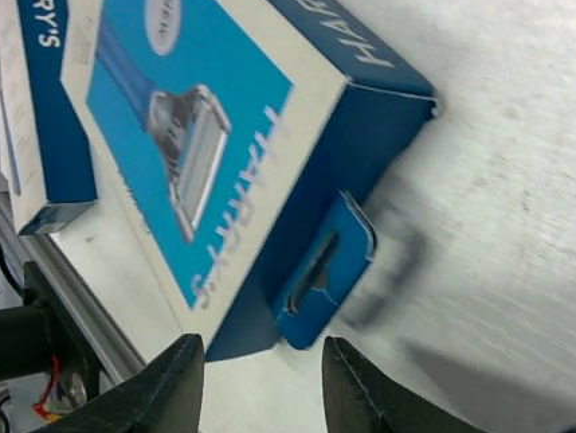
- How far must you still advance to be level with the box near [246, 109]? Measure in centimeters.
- The box near [246, 109] is 4.9 centimeters ahead.
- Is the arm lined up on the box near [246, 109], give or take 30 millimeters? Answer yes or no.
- no
